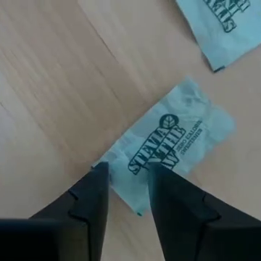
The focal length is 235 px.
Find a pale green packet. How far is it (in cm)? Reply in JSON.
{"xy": [174, 138], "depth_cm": 11.2}
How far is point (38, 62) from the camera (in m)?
0.11
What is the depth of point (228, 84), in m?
0.11
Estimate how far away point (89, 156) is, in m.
0.11
